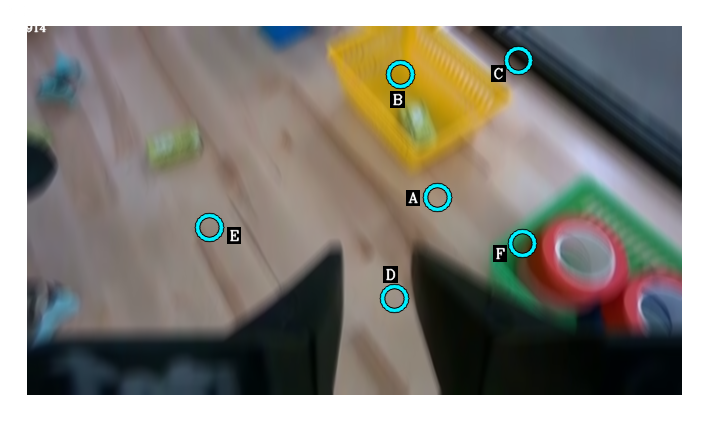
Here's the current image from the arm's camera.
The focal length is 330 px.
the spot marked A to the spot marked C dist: 8.2 inches
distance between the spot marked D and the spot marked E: 7.2 inches
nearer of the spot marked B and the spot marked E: the spot marked E
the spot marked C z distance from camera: 15.2 inches
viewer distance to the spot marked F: 10.7 inches
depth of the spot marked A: 12.6 inches
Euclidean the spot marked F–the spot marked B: 9.2 inches
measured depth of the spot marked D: 11.1 inches
